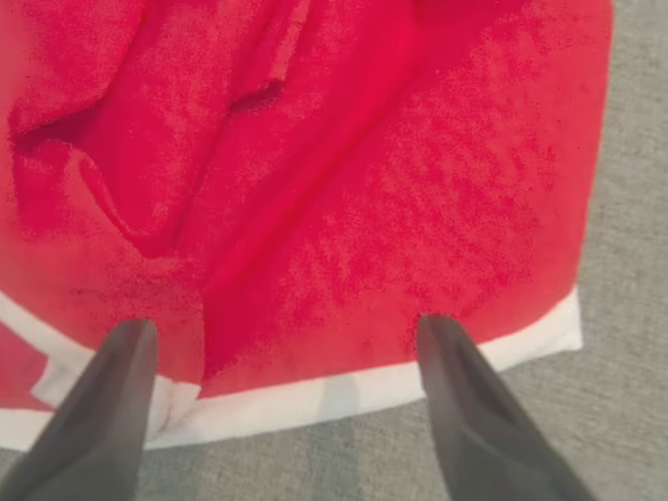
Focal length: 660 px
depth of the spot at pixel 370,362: 15 centimeters
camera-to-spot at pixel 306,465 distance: 15 centimeters
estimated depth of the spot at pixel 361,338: 15 centimeters
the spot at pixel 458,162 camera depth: 15 centimeters
